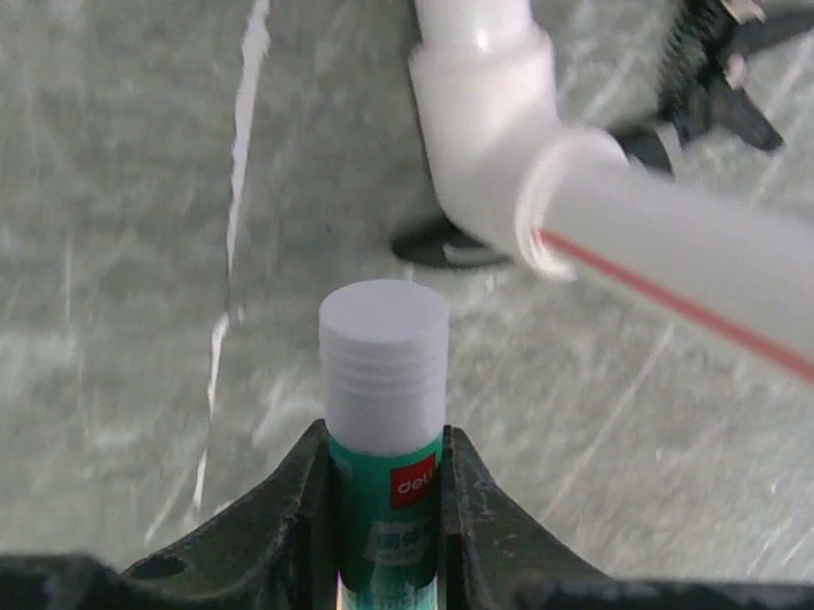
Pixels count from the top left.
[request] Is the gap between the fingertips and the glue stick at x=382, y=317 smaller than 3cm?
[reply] No.
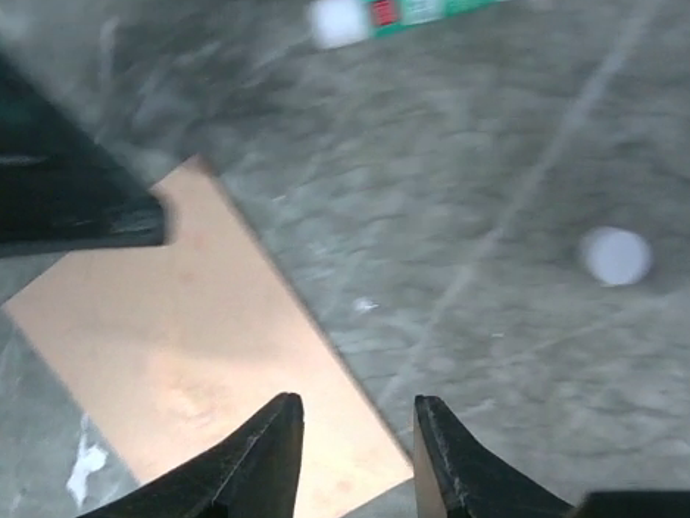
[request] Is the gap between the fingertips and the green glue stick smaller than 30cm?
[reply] Yes.
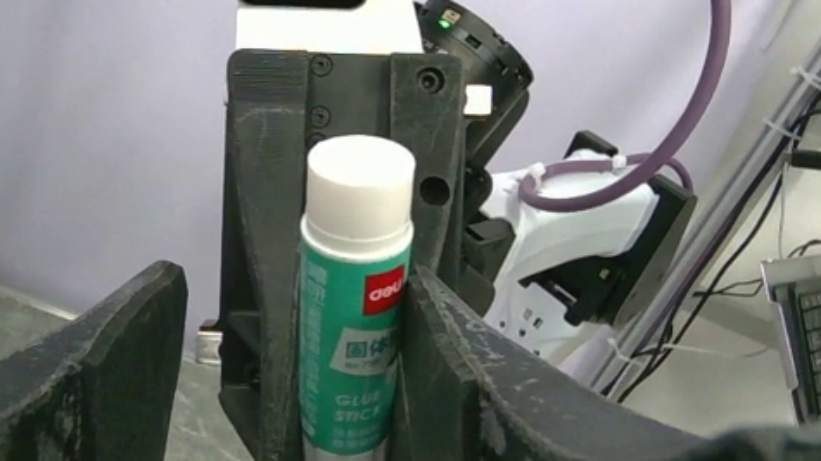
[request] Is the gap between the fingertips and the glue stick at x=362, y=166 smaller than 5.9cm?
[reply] Yes.
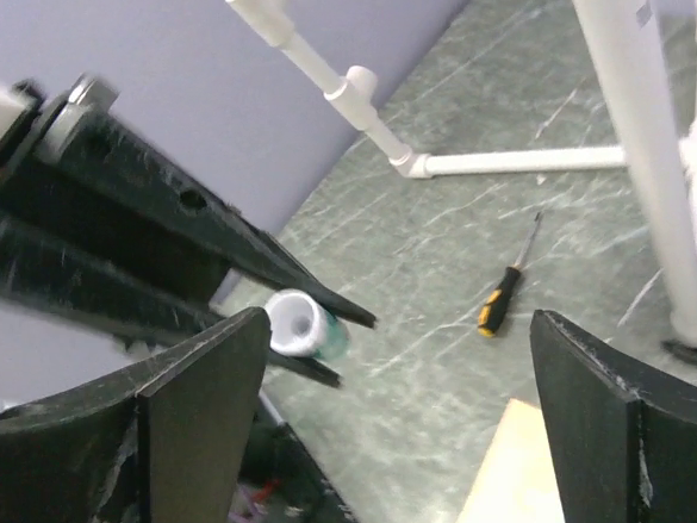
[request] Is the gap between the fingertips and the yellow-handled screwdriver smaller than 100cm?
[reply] Yes.
